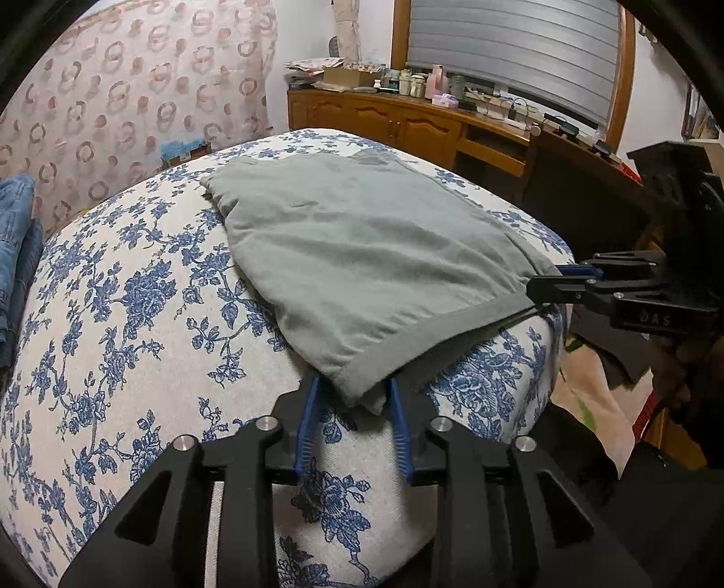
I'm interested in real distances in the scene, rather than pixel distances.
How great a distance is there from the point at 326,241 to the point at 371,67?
6.473 ft

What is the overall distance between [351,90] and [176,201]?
1.658 meters

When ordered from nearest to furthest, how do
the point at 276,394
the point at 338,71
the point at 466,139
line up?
the point at 276,394 → the point at 466,139 → the point at 338,71

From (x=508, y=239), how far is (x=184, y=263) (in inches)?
9.61

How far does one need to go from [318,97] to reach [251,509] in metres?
2.087

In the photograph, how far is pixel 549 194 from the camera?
2.046 feet

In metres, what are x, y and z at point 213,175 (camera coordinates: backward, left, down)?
(-0.239, 0.144, -0.132)

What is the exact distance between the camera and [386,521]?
0.084 metres

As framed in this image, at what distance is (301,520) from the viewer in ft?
0.274

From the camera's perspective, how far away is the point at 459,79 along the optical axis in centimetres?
114.2

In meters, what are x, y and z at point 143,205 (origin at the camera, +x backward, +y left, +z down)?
(-0.239, 0.241, -0.113)

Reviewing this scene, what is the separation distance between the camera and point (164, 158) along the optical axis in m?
1.353

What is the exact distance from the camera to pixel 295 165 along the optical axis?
0.245 metres

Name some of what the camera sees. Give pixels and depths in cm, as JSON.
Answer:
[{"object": "blue-flowered cover", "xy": [135, 316], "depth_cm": 14.2}, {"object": "wooden cabinet", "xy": [407, 122], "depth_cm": 120.8}]

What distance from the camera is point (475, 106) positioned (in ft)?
3.943

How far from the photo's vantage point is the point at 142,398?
108 millimetres

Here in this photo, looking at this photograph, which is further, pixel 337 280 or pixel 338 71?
pixel 338 71

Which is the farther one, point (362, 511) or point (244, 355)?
point (244, 355)
